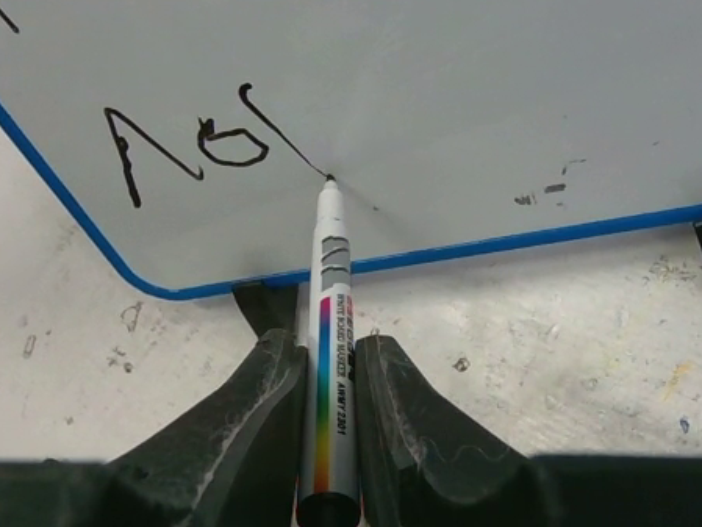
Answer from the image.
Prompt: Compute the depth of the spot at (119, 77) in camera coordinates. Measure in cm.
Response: ~20.7 cm

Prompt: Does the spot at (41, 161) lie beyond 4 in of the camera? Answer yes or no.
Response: yes

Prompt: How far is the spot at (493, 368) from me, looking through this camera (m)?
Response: ~0.232 m

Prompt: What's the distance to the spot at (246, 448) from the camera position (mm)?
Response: ~80 mm

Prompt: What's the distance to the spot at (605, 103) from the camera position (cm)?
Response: ~18.9 cm

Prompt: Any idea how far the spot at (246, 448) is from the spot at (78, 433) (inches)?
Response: ~9.3 in

